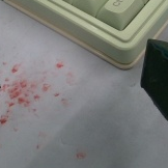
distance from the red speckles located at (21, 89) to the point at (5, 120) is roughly 2.2 centimeters
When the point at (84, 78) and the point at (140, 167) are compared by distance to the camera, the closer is the point at (140, 167).
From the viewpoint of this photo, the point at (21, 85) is 14.6 centimeters away.
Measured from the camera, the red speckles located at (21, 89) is 14.4 centimeters away.
